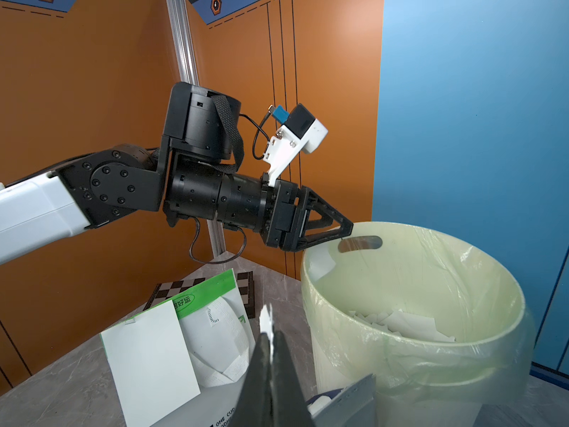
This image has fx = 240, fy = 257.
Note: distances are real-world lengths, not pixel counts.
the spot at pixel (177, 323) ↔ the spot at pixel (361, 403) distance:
25.2 cm
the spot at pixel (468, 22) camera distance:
40.6 cm
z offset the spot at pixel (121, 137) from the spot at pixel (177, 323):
32.3 cm
